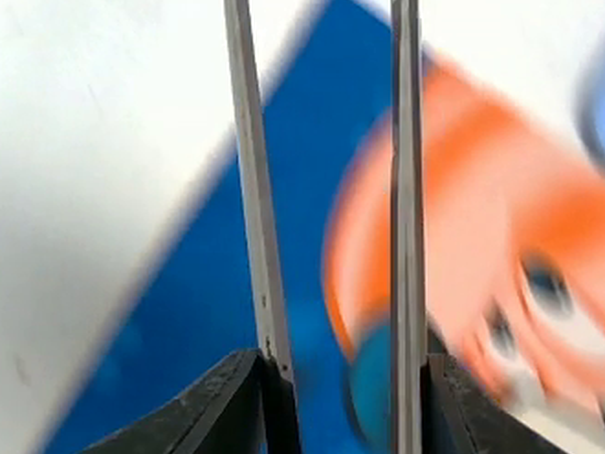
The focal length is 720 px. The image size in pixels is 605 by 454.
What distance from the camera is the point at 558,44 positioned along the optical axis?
387mm

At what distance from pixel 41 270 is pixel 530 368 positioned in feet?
0.867

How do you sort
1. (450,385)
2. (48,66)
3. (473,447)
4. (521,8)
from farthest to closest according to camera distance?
1. (521,8)
2. (48,66)
3. (450,385)
4. (473,447)

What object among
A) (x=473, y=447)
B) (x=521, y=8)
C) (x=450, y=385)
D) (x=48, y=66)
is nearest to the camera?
(x=473, y=447)

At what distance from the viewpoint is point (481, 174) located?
38.3 cm

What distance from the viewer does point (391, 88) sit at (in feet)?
1.229

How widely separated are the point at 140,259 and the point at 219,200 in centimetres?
4.9

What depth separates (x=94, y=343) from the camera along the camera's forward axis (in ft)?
1.206

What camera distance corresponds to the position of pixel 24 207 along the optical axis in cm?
36.2

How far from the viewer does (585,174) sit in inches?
15.38

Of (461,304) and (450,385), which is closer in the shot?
(450,385)

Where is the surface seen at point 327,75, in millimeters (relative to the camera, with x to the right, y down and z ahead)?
(13, -76, 372)

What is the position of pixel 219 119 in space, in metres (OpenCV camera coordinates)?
(-0.040, -0.053, 0.369)

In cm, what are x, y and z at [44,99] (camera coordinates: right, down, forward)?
(-12.2, -6.0, 36.1)

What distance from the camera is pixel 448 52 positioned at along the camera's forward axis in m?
0.381

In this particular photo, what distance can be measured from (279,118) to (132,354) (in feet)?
0.460

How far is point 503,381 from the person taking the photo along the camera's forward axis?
391 millimetres

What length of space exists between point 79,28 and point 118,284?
124mm

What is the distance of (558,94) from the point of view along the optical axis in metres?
0.388

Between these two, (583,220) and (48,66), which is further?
(583,220)

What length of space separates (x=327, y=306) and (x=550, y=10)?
19.9 centimetres

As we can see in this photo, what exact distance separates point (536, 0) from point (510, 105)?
0.187 ft
